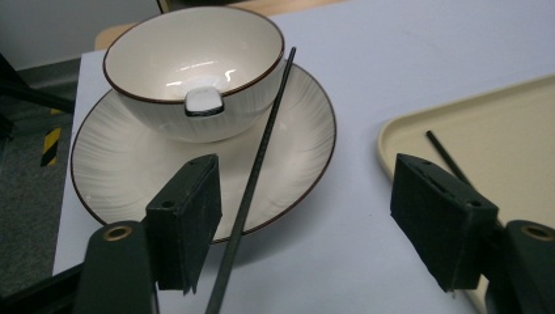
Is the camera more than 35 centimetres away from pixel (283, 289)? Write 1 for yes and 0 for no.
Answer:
0
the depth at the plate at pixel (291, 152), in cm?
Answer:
roughly 21.1 centimetres
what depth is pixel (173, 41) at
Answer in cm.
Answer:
roughly 21.4 centimetres
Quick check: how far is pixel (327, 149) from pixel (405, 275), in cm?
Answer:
roughly 8.7 centimetres
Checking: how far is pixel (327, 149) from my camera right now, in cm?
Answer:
roughly 18.6 centimetres
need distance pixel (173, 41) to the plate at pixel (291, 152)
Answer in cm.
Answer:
roughly 12.3 centimetres
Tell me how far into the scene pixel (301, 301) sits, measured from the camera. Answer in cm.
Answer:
roughly 15.7 centimetres
